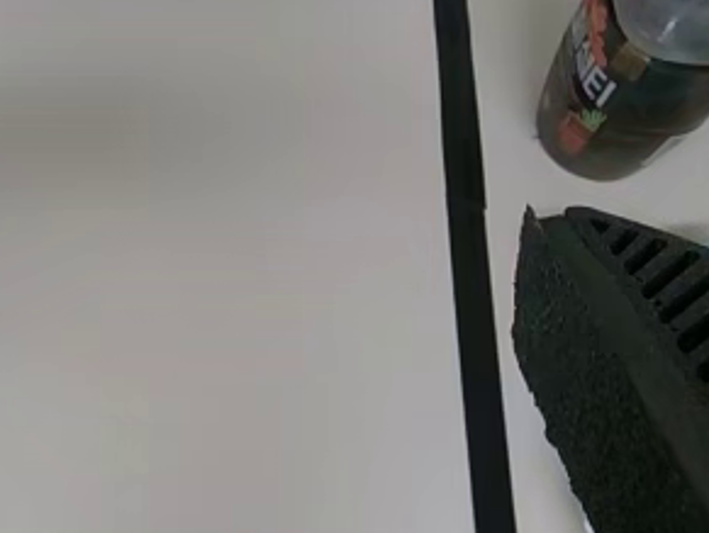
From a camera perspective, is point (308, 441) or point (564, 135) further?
point (564, 135)

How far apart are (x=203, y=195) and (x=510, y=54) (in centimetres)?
18.4

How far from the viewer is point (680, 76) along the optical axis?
0.40m

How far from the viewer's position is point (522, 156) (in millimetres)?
498

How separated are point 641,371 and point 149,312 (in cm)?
38.1

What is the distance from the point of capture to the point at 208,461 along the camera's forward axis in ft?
1.41

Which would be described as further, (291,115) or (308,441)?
(291,115)

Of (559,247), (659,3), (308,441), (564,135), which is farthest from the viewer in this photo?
(564,135)

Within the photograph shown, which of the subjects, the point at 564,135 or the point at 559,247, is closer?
the point at 559,247

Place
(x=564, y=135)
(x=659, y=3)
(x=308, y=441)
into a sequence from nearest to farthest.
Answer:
(x=659, y=3) → (x=308, y=441) → (x=564, y=135)

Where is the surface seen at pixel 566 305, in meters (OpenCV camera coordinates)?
(0.021, 0.004, 0.101)

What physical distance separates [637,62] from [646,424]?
13.36 inches

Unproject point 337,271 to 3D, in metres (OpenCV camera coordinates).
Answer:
(-0.009, 0.002, 0.466)

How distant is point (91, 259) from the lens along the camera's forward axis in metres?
0.45

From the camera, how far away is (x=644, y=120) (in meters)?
0.43

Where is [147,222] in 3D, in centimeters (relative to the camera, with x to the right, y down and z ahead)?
(-10.2, -2.2, 46.2)

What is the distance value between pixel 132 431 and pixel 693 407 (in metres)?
0.38

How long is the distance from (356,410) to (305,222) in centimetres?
9.4

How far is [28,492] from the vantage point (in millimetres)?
415

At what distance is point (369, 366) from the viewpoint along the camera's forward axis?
452 mm

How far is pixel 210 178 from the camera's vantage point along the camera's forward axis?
474 millimetres

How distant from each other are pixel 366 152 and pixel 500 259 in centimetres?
8.5

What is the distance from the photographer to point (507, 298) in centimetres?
47.1
